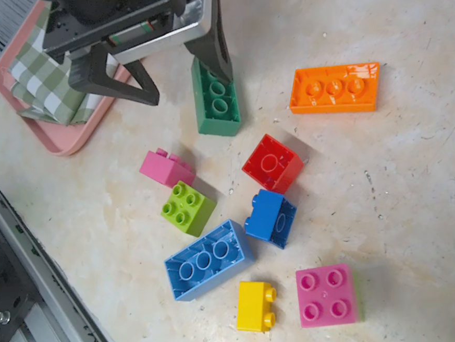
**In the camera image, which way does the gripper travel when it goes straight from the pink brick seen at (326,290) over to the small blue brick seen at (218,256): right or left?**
Left.

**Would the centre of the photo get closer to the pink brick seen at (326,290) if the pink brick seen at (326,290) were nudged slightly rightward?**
No.

